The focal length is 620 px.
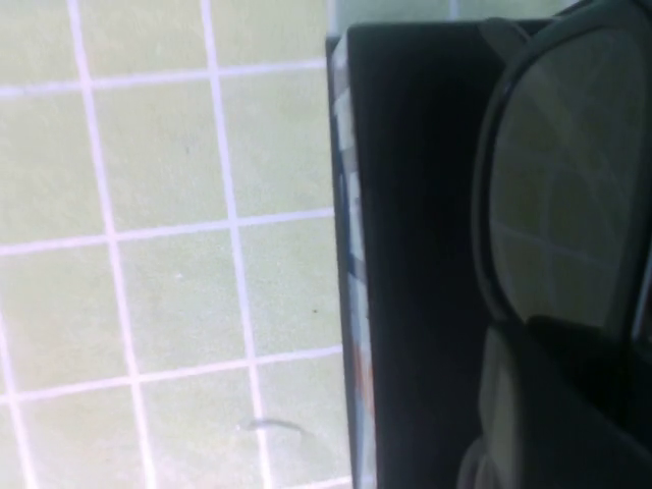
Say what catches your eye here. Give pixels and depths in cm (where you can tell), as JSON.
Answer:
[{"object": "glasses", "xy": [564, 194]}, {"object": "case", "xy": [409, 306], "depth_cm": 20.9}]

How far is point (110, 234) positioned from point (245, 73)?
6.7 centimetres

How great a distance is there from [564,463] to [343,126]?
14.8 centimetres

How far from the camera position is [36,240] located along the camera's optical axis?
0.198 metres

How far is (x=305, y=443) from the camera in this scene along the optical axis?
21.5 centimetres

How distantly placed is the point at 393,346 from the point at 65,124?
127 millimetres

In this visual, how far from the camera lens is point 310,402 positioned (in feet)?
0.701

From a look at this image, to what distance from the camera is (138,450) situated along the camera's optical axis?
20.9 cm

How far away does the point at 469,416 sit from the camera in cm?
21.2

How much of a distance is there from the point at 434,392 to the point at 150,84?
138 mm

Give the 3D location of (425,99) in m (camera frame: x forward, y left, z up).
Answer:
(0.198, -0.032, 0.051)

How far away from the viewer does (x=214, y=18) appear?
0.195m

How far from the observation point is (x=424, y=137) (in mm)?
200

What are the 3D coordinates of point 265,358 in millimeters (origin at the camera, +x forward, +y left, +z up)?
(211, 20, -34)

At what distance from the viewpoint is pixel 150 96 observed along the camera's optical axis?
19.6 centimetres
